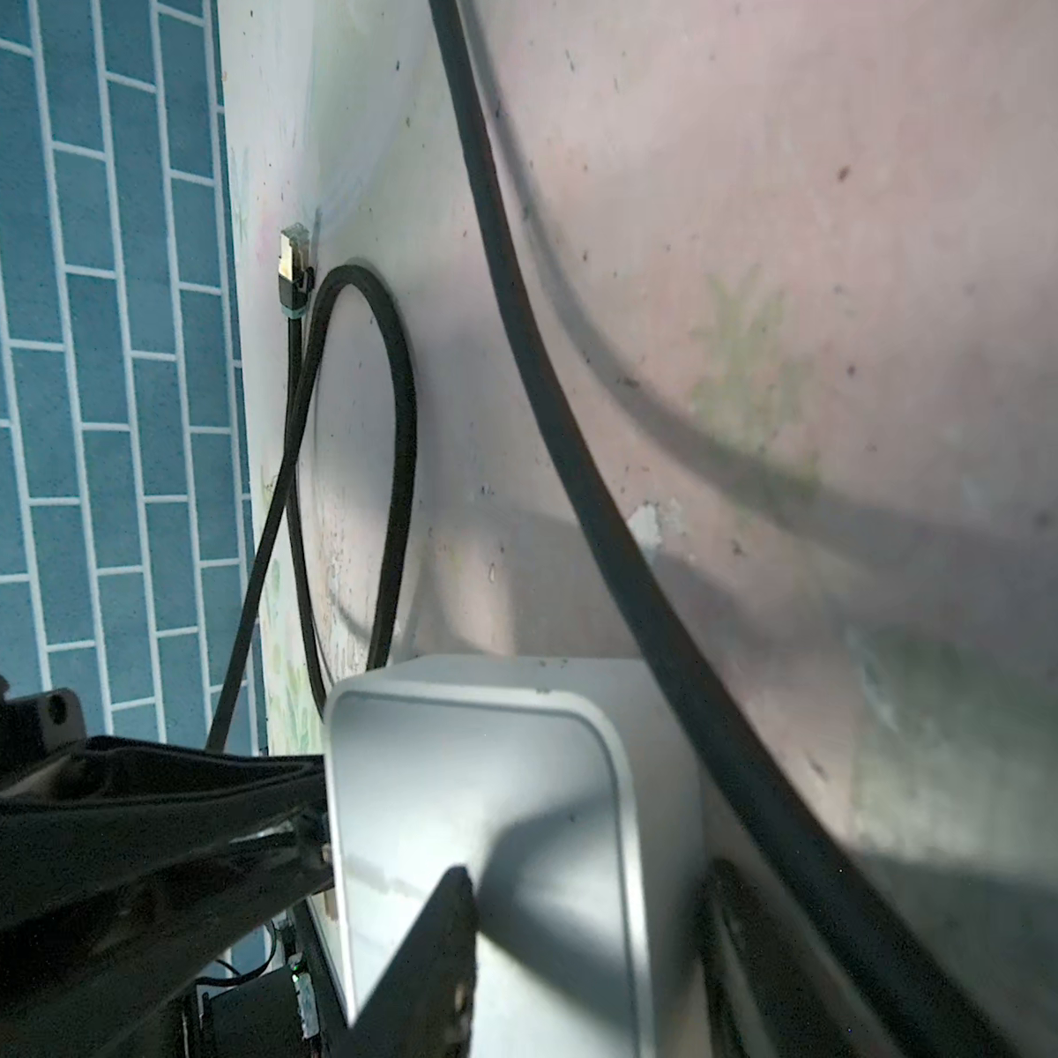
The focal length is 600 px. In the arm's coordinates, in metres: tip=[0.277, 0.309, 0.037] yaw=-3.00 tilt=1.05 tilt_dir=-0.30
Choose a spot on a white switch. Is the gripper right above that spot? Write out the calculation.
White switch: at (481, 787)
Where the gripper would land: (574, 893)
Error right in the image ≈ -0.007 m
Error up in the image ≈ 0.016 m
Image right, in the arm's axes = (cos(yaw), sin(yaw)) = (cos(-3.00), sin(-3.00)) = (-0.990, -0.141)
Image up, in the arm's axes = (-sin(yaw), cos(yaw)) = (0.141, -0.990)
Move = error right × image right + error up × image up = -0.007 × (-0.990, -0.141) + 0.016 × (0.141, -0.990) = (0.009, -0.015) m
Target = tip + move = (0.277, 0.309) + (0.009, -0.015) = (0.286, 0.294) m
Distance to move = √(0.009² + (-0.015)²) = 0.017 m
Lined up (within 0.02 m)? 0.017 < 0.02, so yes
